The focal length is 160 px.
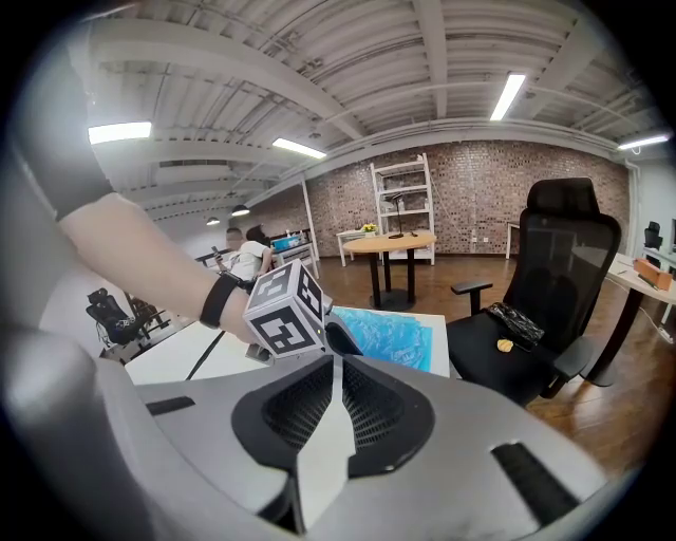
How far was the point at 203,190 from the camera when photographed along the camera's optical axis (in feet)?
10.152

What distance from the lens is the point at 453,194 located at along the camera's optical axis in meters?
2.599

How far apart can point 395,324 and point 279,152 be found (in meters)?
4.224

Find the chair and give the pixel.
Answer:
(550, 285)

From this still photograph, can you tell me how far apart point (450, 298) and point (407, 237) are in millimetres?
921

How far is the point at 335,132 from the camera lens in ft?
8.962

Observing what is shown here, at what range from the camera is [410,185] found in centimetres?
293.2

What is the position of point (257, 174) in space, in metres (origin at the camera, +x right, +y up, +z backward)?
(-2.270, 2.722, -3.691)

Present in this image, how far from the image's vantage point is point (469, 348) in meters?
0.532

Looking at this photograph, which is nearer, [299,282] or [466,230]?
[299,282]

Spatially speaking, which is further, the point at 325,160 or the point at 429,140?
the point at 325,160

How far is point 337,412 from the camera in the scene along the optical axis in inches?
7.16

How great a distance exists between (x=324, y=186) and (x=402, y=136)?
88.20 inches

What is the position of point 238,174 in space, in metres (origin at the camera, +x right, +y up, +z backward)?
(-2.449, 2.387, -3.102)

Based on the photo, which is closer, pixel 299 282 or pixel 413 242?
pixel 299 282

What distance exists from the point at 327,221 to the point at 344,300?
2.803 m

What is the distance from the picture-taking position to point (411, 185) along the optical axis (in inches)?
115.08

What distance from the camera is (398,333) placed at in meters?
0.313

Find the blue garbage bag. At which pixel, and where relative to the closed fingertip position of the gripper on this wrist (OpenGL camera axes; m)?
(390, 337), offset (0.111, -0.079, -0.201)
